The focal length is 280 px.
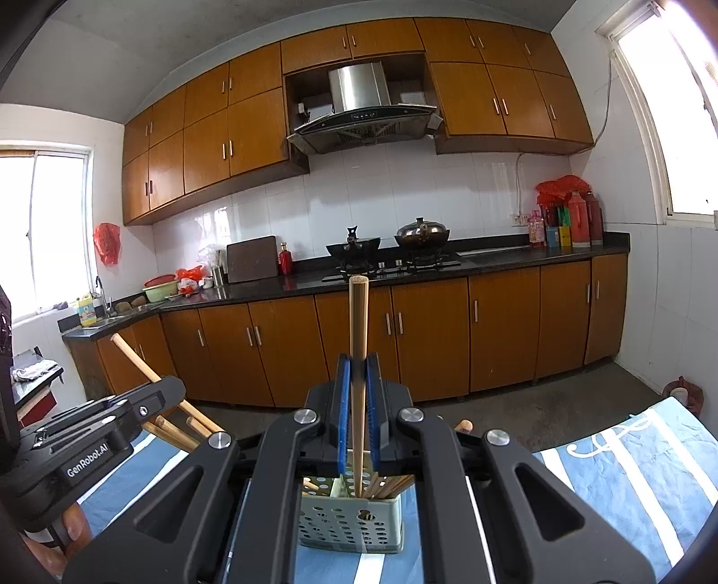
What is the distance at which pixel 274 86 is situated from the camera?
1359 millimetres

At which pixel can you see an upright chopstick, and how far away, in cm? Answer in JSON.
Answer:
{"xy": [358, 341], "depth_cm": 11.4}

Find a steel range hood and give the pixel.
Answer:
[363,108]

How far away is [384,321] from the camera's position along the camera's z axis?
1.37 metres

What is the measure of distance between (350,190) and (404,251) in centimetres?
58.7

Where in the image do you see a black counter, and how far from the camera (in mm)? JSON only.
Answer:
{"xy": [493, 260], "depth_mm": 1348}

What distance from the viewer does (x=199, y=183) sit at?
1550 mm

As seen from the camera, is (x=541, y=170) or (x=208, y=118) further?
(x=541, y=170)

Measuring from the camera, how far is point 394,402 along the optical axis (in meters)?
0.09

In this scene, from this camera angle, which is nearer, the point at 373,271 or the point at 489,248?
the point at 373,271

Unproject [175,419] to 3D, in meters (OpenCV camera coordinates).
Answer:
(-1.264, 0.876, 1.452)

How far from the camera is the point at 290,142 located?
145.5cm

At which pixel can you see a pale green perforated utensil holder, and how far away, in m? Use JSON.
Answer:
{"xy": [350, 525], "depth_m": 0.211}

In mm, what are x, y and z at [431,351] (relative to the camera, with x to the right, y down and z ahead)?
(378, 305, 1381)

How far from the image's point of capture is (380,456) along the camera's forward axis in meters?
0.07

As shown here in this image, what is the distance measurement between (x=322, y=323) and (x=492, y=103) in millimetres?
1639

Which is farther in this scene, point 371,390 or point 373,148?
point 373,148

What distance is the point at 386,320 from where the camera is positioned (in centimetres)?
137.2

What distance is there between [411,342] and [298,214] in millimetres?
1192

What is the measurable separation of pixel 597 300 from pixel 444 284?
1008 millimetres

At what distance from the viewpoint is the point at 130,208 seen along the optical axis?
5.440 feet

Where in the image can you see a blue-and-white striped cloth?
(628,471)
